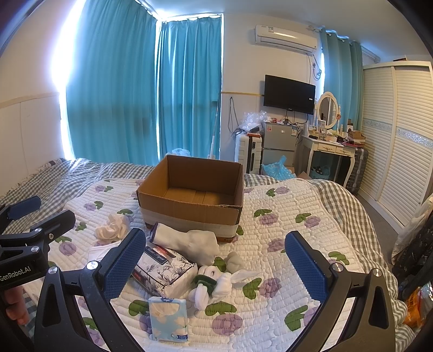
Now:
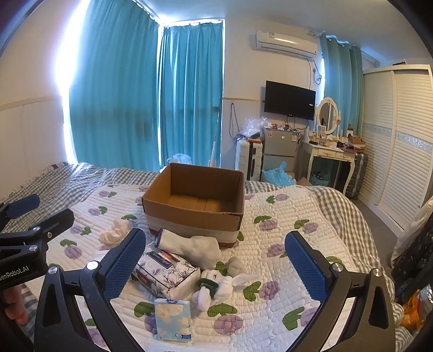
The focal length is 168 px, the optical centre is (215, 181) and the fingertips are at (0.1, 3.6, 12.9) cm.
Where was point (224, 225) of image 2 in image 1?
[223, 218]
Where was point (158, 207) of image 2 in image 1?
[154, 200]
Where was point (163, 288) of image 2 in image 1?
[157, 285]
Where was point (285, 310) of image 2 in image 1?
[287, 309]
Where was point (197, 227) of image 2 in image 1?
[195, 221]
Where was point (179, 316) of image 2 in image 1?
[174, 316]
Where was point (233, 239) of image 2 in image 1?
[232, 233]
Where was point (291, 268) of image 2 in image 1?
[292, 266]
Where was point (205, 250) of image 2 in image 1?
[202, 245]
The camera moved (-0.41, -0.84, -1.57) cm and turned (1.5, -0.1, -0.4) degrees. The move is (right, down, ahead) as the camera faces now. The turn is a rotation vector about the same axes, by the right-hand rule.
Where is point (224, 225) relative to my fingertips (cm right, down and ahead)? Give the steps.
Match in image 1: (223, 218)
Lens distortion: small
Corrected for the turn = (223, 218) rotated by (-1.5, 0.1, 0.4) degrees = (223, 223)
Shift in y = 223 - 225 = -2 px, too small to triangulate
Depth ≈ 33.2 cm
Right of the camera = (x - centre x) × depth / focal length = (224 - 215) × 33.2 / 168 = 1.8 cm
Down from the camera = (y - centre y) × depth / focal length = (225 - 181) × 33.2 / 168 = 8.7 cm
From the fingertips = (right, down, depth) - fingertips = (1.8, 8.7, 33.2) - (0.1, 3.6, 12.9) = (1.7, 5.1, 20.3) cm
Would the fingertips close on that exact spot? no
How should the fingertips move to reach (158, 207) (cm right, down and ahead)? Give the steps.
Match in image 1: (154, 200)
Lens distortion: small
Corrected for the turn = (154, 200) rotated by (-1.5, 0.1, 0.4) degrees = (154, 204)
Shift in x = 154 - 158 = -4 px, too small to triangulate
Depth ≈ 32.7 cm
Right of the camera ≈ -11.7 cm
Down from the camera ≈ 5.2 cm
From the fingertips = (right, down, depth) - fingertips = (-11.7, 5.2, 32.7) - (0.1, 3.6, 12.9) = (-11.8, 1.6, 19.8) cm
Would the fingertips close on that exact spot? no
